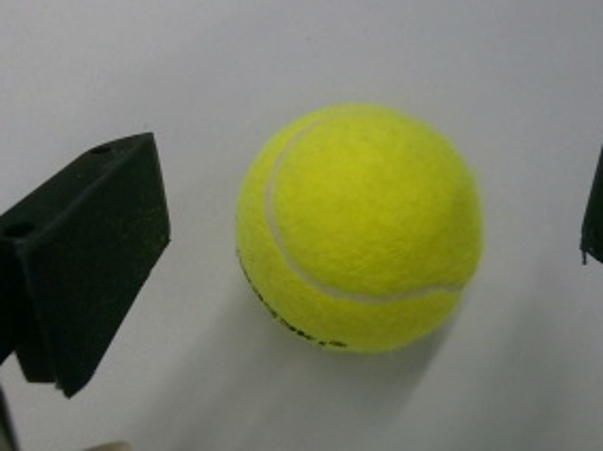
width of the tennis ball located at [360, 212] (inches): 2
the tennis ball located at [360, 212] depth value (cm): 10
